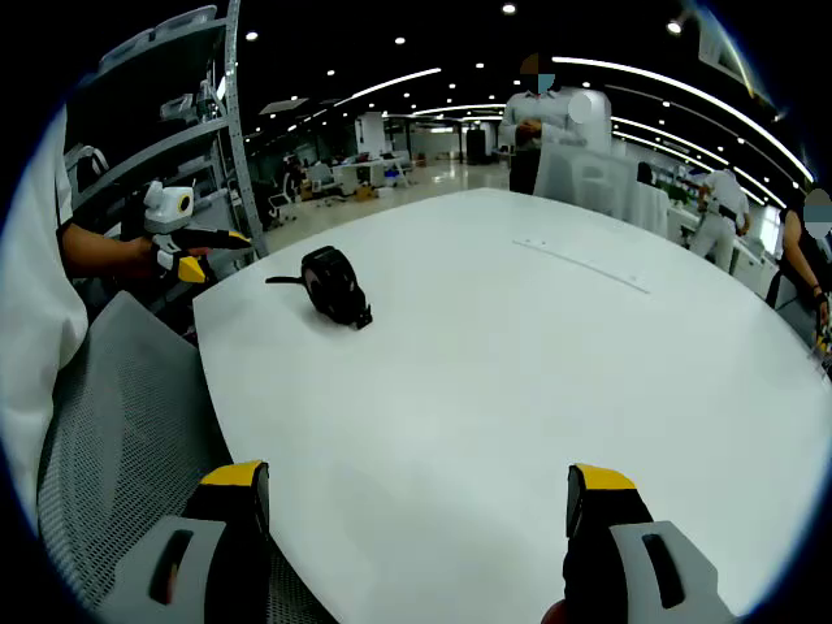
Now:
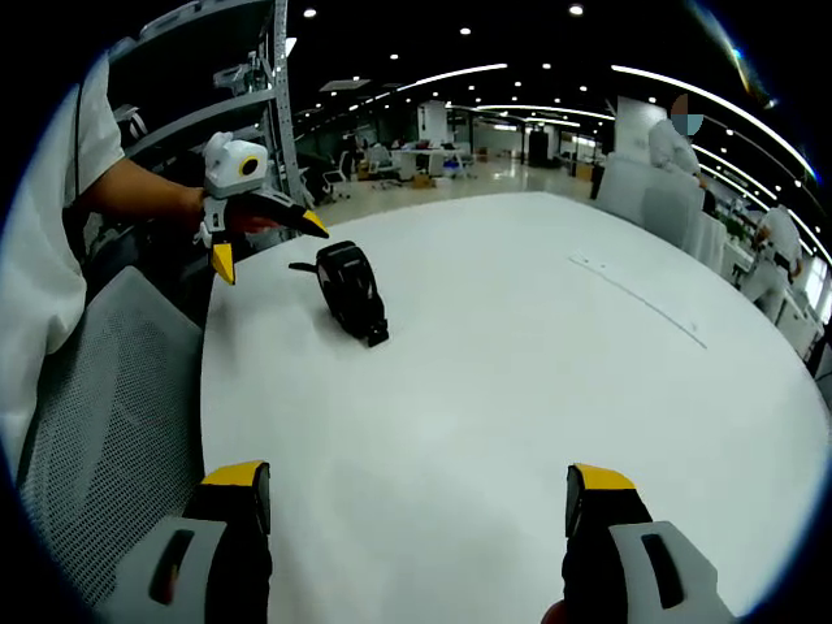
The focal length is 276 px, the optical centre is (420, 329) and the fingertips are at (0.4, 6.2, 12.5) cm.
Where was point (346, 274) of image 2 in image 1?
[333, 271]
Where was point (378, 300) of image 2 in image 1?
[360, 291]
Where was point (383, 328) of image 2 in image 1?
[367, 313]
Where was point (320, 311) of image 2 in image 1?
[306, 310]
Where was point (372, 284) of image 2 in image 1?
[353, 278]
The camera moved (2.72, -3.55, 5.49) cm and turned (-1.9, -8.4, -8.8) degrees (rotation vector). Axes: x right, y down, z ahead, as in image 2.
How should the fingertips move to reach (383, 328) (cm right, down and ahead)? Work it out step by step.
Match in image 1: (367, 313)
Lens distortion: small
Without the rotation = (367, 313) rotated by (1.9, 8.4, 8.8) degrees = (412, 299)
Parallax in x = 412 - 383 = 29 px
Pixels from centre = 412 - 420 = -8 px
Depth = (focal length · move right - pixels from centre · move ahead) / parallax = (276 · 2.72 - (-8) · 5.49) / 29 = (750.72 - (-43.92)) / 29 = 794.64 / 29 = 27.4 cm
Right of the camera = (x - centre x) · depth / focal length = (383 - 420) · 27.4 / 276 = -3.7 cm
Down from the camera = (y - centre y) · depth / focal length = (328 - 329) · 27.4 / 276 = -0.1 cm
From the fingertips = (right, down, depth) - fingertips = (-3.7, -0.1, 27.4) - (0.4, 6.2, 12.5) = (-4.1, -6.3, 14.9) cm
Between the fingers? no
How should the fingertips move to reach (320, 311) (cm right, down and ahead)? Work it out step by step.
Match in image 1: (306, 310)
Lens distortion: small
Without the rotation = (306, 310) rotated by (1.9, 8.4, 8.8) degrees = (355, 288)
Parallax in x = 355 - 320 = 35 px
Pixels from centre = 355 - 420 = -65 px
Depth = (focal length · move right - pixels from centre · move ahead) / parallax = (276 · 2.72 - (-65) · 5.49) / 35 = (750.72 - (-356.85)) / 35 = 1107.57 / 35 = 31.6 cm
Right of the camera ≈ -12.0 cm
Down from the camera ≈ -2.1 cm
From the fingertips = (right, down, depth) - fingertips = (-12.0, -2.1, 31.6) - (0.4, 6.2, 12.5) = (-12.4, -8.3, 19.1) cm
Between the fingers? no
